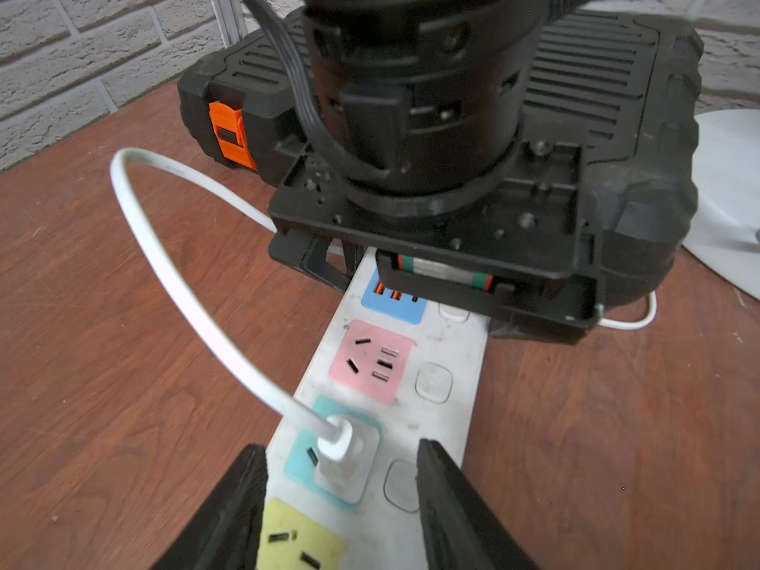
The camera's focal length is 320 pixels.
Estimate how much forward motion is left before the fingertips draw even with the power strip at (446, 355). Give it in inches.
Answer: 2.0
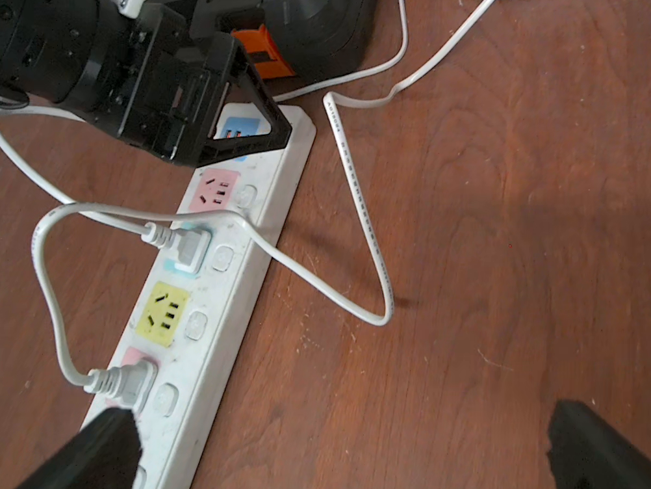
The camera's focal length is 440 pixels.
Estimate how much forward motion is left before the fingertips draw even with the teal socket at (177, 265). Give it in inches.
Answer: 6.7
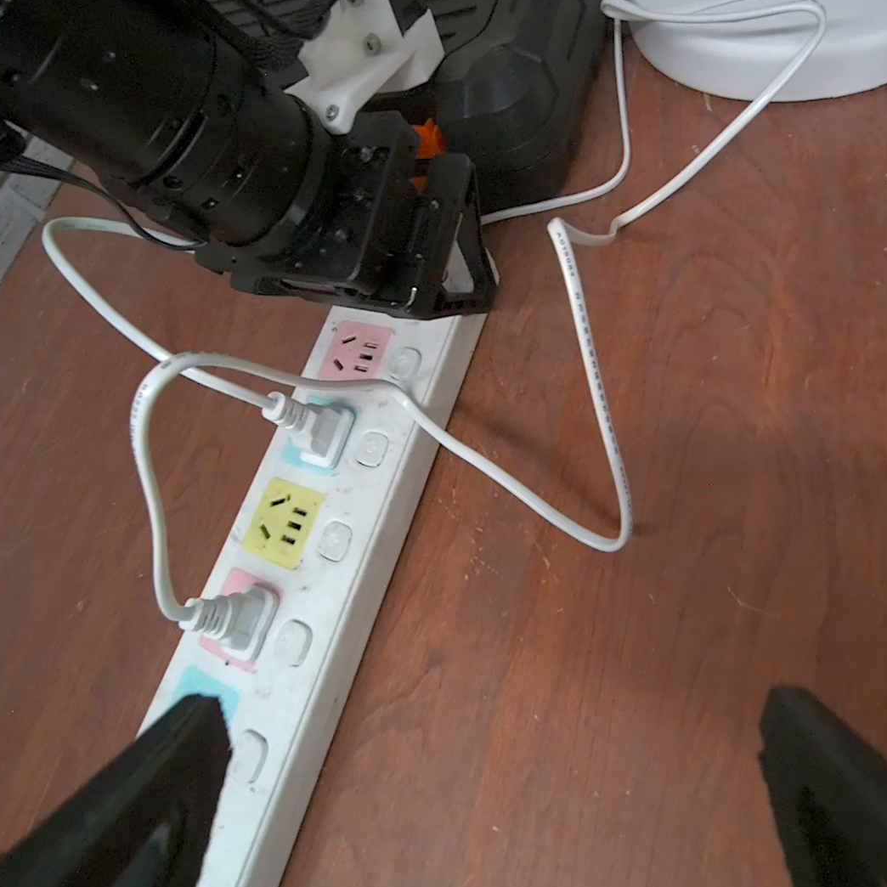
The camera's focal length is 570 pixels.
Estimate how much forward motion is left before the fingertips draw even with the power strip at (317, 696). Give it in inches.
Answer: 3.7
